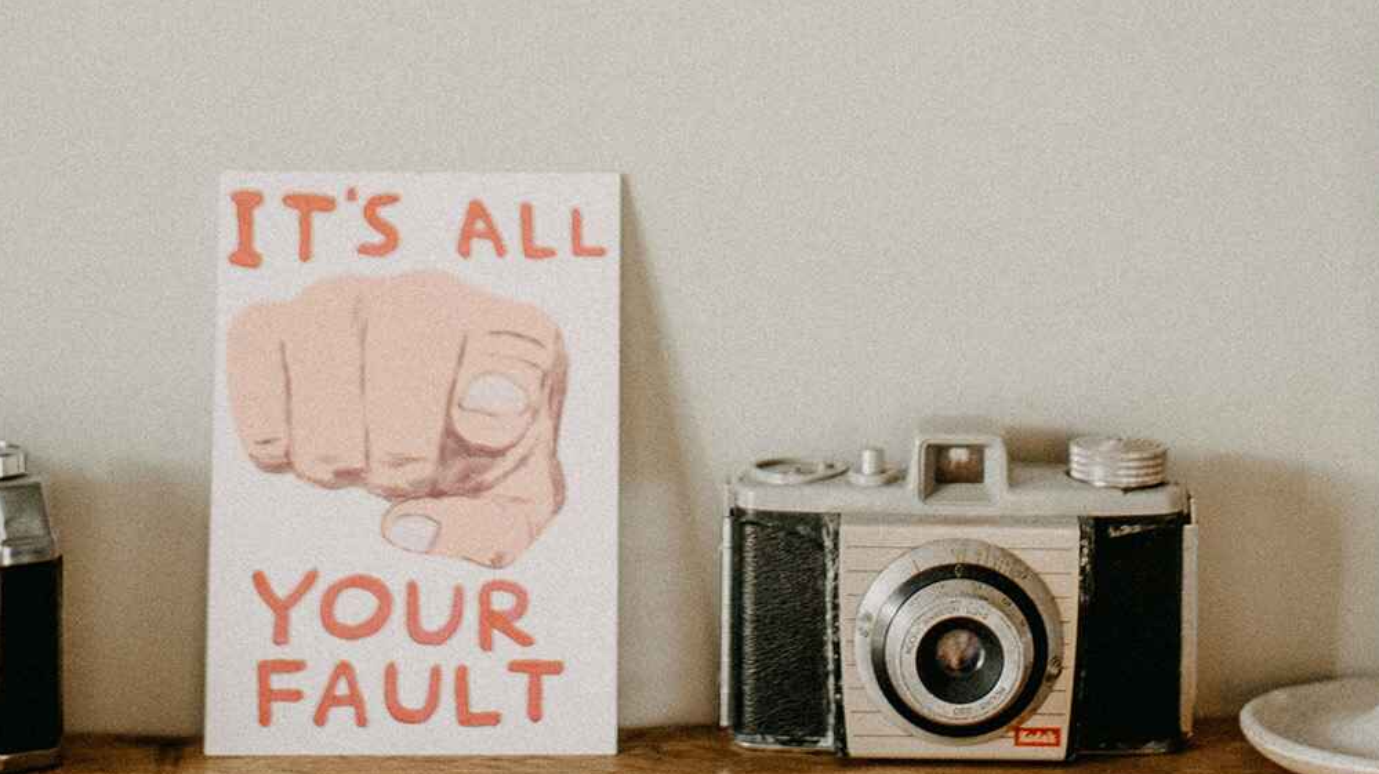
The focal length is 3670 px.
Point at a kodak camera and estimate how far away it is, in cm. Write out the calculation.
Position in the image: (961, 599)
Endpoints: (724, 604), (1187, 599)
Size in pixels = √((1187 − 724)² + (604 − 599)²) = 463 px
Real size ≈ 12.1 cm
Distance = focal length × real size ÷ size in pixels = 3670 × 12.1 ÷ 463 = 95.9 cm
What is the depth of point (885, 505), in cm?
95.5
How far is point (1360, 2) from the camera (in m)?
1.010
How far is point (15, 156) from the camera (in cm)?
100.1
